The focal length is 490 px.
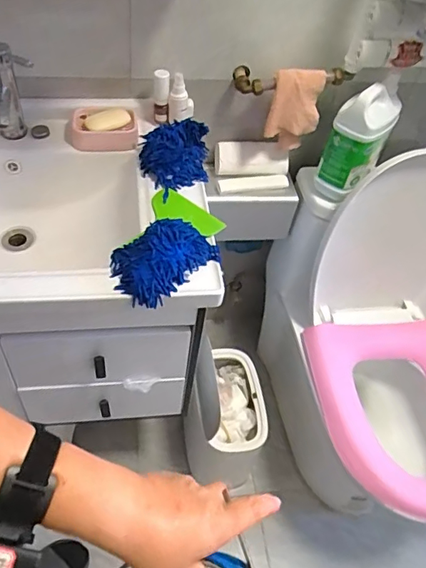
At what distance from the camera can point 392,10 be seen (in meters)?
0.799

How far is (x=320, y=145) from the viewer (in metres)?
1.059

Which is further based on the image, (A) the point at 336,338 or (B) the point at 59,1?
(A) the point at 336,338

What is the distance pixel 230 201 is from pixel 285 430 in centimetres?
67.7

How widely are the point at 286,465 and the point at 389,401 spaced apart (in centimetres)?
32.6

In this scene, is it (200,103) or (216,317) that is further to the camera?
(216,317)

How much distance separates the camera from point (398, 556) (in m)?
1.276

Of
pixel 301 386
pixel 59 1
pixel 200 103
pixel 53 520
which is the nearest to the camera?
pixel 53 520

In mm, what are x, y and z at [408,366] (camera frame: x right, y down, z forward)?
(448, 187, 1182)

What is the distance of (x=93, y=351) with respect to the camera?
33.52 inches

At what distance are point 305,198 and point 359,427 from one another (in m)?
0.501

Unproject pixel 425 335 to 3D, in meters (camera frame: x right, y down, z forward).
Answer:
(0.483, 0.113, 1.168)

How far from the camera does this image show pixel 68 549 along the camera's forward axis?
1.175 m

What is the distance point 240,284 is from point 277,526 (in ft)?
2.066

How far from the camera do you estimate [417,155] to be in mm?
899

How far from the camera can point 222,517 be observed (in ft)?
1.323

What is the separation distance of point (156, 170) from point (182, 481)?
0.576m

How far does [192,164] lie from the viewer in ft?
2.803

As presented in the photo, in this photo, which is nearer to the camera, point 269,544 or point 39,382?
point 39,382

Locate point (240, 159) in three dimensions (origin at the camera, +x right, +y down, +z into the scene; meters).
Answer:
(0.059, -0.275, 1.074)

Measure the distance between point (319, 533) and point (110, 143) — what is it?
105.8 cm

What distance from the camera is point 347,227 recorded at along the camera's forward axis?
1028mm

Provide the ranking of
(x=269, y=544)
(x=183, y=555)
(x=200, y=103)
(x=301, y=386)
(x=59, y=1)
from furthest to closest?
1. (x=301, y=386)
2. (x=269, y=544)
3. (x=200, y=103)
4. (x=59, y=1)
5. (x=183, y=555)
